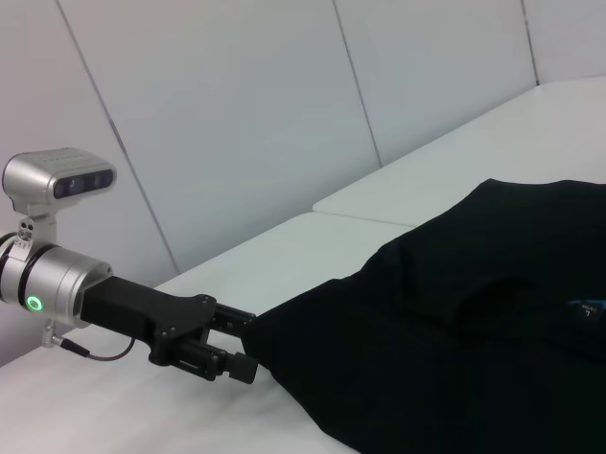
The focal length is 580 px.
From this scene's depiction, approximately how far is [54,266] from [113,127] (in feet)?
1.353

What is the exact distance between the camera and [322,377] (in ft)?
1.462

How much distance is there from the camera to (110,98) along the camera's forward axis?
2.661 feet

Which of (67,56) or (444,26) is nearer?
(67,56)

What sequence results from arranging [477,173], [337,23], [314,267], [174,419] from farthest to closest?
[337,23]
[477,173]
[314,267]
[174,419]

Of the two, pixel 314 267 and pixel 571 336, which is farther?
pixel 314 267

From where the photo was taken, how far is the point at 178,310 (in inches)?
18.15

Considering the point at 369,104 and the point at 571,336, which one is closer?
the point at 571,336

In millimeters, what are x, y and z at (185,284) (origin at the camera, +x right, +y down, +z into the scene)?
(-158, 78, 784)

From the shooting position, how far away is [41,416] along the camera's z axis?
579 mm

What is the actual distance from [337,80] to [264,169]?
7.56 inches

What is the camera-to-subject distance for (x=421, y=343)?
0.443 m

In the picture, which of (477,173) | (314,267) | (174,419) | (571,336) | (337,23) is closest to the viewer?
(571,336)

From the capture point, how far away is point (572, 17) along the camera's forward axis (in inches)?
40.85

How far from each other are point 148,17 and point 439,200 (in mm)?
472

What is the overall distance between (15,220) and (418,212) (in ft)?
1.743

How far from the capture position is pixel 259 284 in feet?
2.285

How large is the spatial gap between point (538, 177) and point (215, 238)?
47.4 centimetres

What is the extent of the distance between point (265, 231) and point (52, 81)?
1.228ft

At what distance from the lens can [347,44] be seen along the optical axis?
95.7 centimetres

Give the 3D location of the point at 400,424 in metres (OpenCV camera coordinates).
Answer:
(0.062, 0.127, 0.375)

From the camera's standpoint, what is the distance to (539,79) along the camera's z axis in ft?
3.773

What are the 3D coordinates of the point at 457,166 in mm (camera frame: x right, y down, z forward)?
(231, -91, 868)
